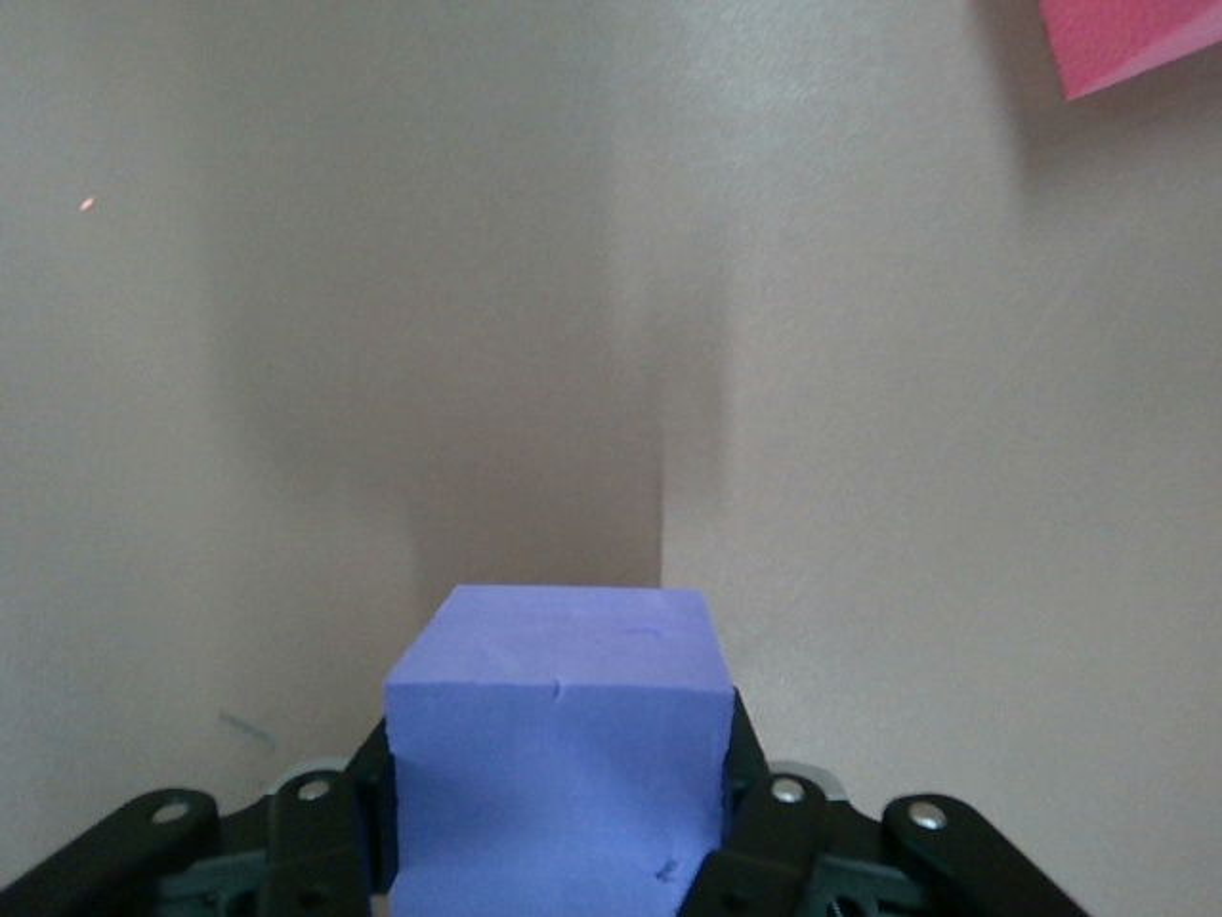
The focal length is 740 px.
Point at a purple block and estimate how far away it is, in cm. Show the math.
Pixel: (558, 715)
Endpoints: (392, 751), (724, 751)
Span in pixels = 724 - 392 = 332 px
Real span ~ 5.7 cm
Distance = focal length * real span / span in pixels = 740 * 5.7 / 332 = 12.7 cm
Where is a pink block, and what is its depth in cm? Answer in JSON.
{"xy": [1104, 42], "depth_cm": 18.2}
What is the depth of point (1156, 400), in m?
0.213
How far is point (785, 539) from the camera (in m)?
0.219
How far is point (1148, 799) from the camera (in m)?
0.227
